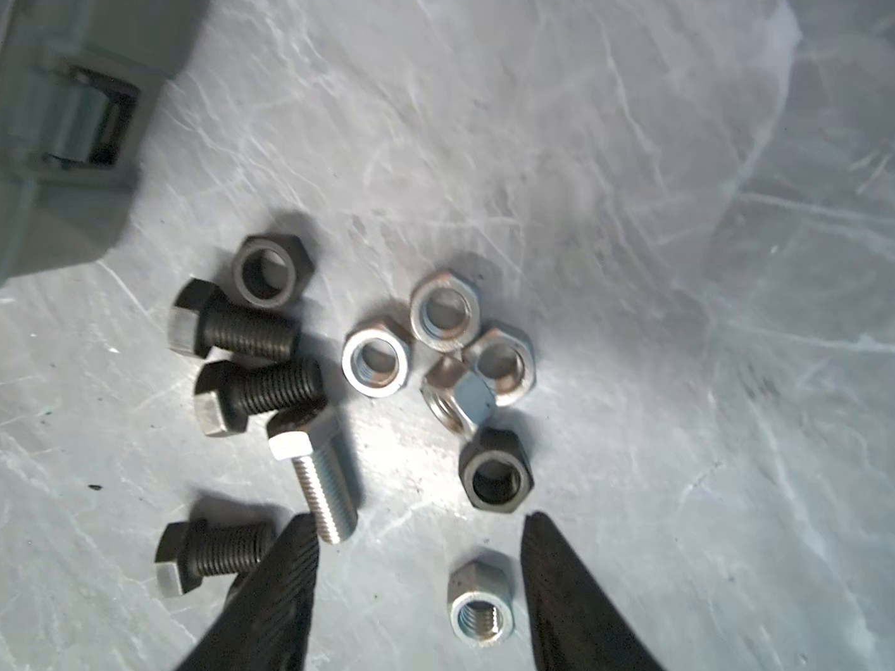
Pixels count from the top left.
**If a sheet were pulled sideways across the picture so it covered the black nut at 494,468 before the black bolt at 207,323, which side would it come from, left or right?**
right

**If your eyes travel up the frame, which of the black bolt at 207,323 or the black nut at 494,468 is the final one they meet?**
the black bolt

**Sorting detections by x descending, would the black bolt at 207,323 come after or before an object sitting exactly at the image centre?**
after

